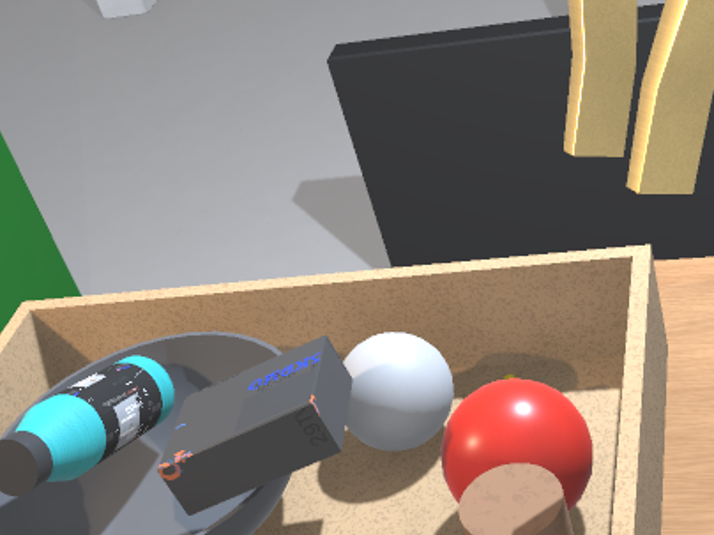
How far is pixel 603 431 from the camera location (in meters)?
0.69

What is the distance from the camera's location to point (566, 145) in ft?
1.16

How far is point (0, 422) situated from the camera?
0.78 metres

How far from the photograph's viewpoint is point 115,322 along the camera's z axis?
0.81 meters

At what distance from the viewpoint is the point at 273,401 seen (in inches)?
24.70

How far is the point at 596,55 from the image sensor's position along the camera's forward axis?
0.34 metres

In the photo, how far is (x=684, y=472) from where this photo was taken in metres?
0.66

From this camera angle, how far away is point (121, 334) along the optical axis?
2.676ft

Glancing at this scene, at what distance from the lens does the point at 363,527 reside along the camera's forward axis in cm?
68.5
